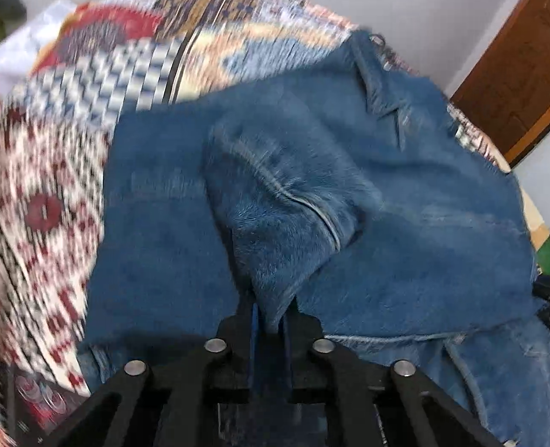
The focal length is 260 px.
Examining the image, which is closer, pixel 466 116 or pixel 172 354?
pixel 172 354

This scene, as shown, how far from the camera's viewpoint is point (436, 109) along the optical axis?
268 millimetres

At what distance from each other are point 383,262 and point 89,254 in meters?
0.204

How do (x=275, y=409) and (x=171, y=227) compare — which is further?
(x=171, y=227)

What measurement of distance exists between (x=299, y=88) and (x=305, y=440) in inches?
9.85

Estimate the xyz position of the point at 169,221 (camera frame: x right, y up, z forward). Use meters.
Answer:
(-0.063, 0.002, 0.148)

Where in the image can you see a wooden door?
(534, 74)

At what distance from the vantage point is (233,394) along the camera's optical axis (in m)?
0.063

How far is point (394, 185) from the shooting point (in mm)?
185

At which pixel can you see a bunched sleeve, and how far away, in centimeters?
[282,210], 13.5 centimeters

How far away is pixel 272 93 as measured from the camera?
199 mm

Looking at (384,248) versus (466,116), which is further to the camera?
(466,116)

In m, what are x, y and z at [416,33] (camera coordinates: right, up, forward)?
(0.972, 1.301, 1.237)

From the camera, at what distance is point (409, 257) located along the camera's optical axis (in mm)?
154

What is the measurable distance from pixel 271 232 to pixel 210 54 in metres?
0.222

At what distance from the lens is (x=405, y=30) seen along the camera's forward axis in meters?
1.225

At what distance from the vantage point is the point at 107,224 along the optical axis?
14.7 cm

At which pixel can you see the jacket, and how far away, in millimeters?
(418,219), 171 millimeters

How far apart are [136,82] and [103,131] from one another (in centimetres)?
6.4

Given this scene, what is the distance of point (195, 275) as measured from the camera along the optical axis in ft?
0.436

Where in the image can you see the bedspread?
(35, 219)
